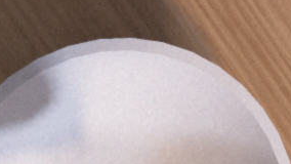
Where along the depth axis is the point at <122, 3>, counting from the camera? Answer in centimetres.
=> 16.6 centimetres.
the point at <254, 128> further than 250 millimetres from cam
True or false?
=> false
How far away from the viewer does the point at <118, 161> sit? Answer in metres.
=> The depth is 0.159 metres.
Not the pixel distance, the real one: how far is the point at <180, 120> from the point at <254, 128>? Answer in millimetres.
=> They're about 22 millimetres apart.
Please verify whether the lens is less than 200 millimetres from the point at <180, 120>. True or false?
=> true
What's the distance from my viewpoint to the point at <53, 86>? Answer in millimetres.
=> 142 millimetres, roughly.
